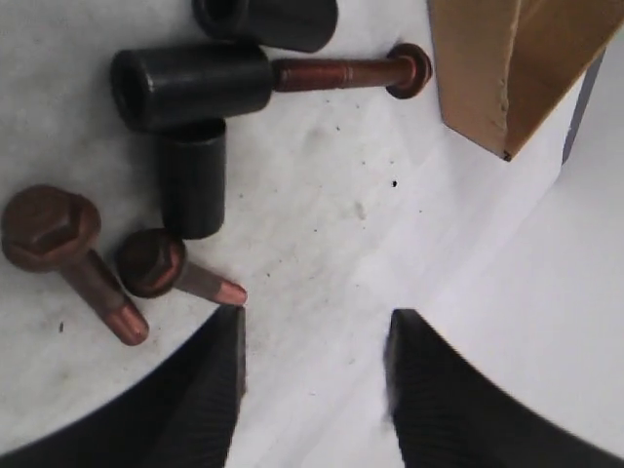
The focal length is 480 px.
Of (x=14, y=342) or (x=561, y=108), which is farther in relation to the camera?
(x=561, y=108)

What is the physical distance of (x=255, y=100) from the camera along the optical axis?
121mm

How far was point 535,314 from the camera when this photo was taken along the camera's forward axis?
2.114ft

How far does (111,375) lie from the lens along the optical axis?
0.172 meters

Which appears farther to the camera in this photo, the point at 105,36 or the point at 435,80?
the point at 435,80

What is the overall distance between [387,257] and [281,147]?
0.177m

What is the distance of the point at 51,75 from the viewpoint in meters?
0.100

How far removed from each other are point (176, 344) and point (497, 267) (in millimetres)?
588

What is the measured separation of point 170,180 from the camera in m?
0.125

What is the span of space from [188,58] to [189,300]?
104 mm

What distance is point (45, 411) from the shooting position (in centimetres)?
15.6

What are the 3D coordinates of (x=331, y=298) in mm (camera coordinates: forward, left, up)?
(292, -12, -52)

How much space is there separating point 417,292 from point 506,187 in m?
0.142

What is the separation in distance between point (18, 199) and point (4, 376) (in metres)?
0.063

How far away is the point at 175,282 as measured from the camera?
139mm

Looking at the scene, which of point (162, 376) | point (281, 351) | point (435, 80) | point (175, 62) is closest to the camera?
point (162, 376)

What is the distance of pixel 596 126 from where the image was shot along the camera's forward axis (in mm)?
708

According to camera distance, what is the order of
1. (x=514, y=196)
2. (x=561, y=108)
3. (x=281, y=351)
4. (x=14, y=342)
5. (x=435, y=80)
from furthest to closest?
1. (x=514, y=196)
2. (x=561, y=108)
3. (x=281, y=351)
4. (x=435, y=80)
5. (x=14, y=342)

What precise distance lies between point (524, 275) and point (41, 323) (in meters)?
0.651

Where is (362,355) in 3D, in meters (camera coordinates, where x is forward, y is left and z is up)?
(0.425, -0.043, -0.125)

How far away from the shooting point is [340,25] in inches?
6.18

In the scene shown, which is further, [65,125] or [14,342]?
[14,342]

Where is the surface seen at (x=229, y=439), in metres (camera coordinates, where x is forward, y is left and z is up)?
(0.105, 0.018, -0.049)
